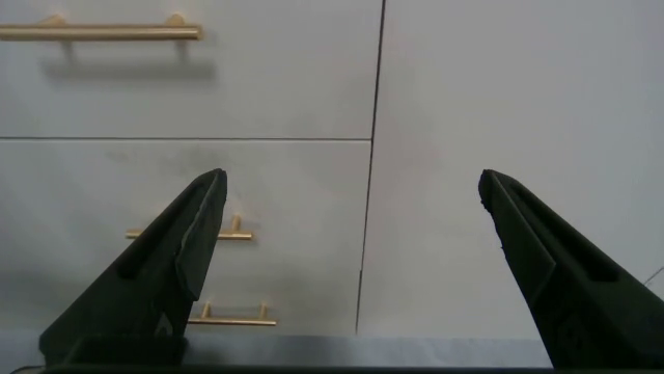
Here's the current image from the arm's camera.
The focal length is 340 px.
Q1. Depth difference? the point at (x=173, y=182) vs. the point at (x=160, y=82). Use centimetres.
A1. 9.0cm

Q2. Distance of the point at (x=105, y=58) from the lens? Use centimetres.
A2. 28.5cm

Q3. How much distance lies between the point at (x=160, y=82) and the drawer fronts at (x=187, y=94), point to point? Use centimetres.
A3. 2.4cm

Q4. Give me the depth of the drawer fronts at (x=187, y=94). Use centimetres.
A4. 31.1cm

Q5. Estimate the distance between the camera and the point at (x=417, y=35). Use centimetres.
A5. 27.7cm

